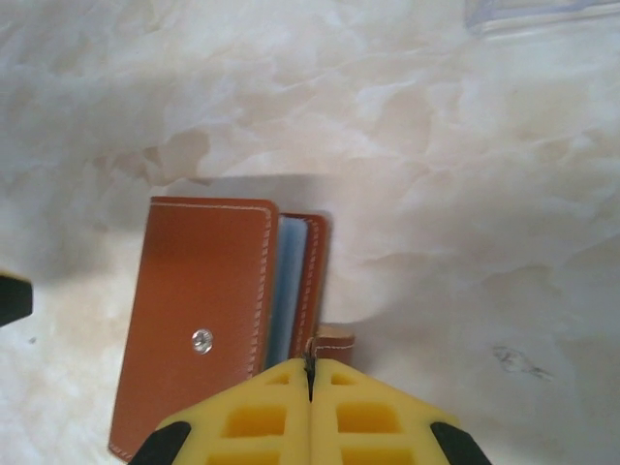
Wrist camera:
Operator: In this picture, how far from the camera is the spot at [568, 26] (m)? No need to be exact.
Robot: about 0.12 m
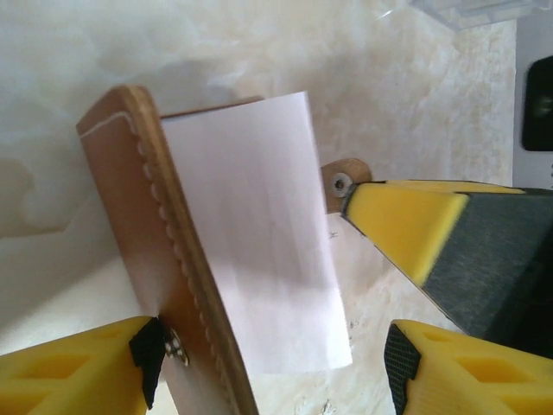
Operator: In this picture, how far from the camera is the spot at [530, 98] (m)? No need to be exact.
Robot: about 0.15 m
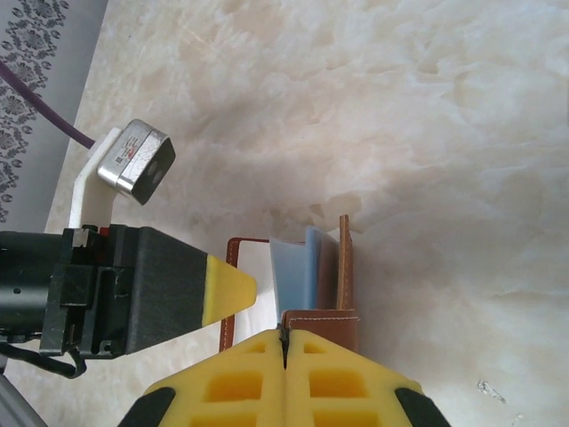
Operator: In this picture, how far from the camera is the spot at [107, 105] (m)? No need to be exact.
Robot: about 0.51 m
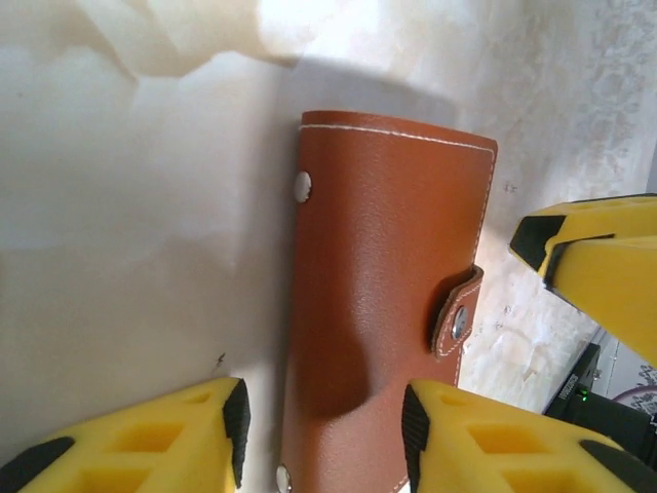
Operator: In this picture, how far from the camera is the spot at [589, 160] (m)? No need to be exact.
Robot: about 0.28 m
